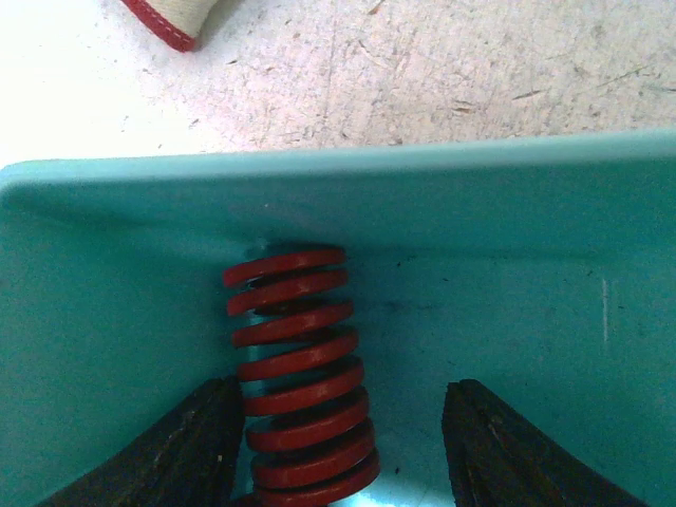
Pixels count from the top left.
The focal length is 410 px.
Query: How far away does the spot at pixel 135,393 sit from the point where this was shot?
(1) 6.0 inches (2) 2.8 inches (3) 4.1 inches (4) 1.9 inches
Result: (2)
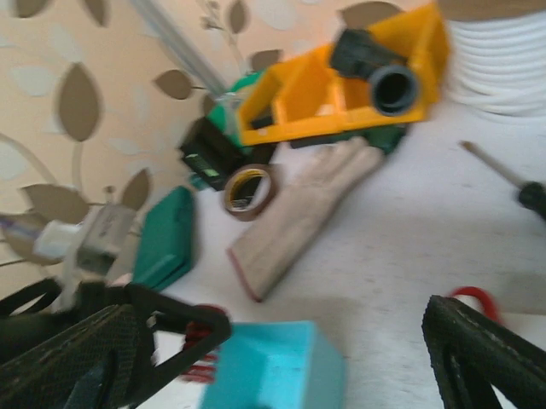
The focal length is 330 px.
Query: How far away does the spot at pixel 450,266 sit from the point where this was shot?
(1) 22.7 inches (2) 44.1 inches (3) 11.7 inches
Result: (3)
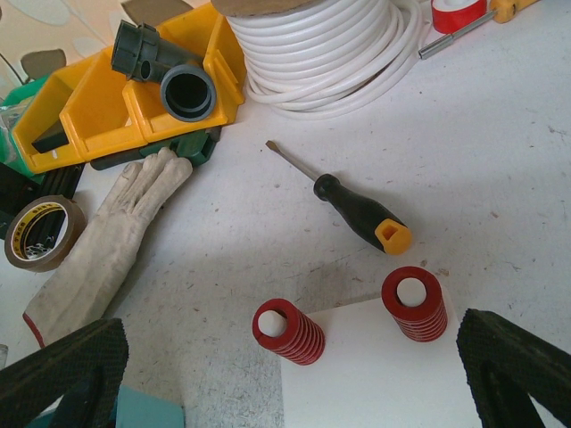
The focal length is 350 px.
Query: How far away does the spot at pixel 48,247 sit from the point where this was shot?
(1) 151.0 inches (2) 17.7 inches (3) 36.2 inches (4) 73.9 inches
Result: (2)
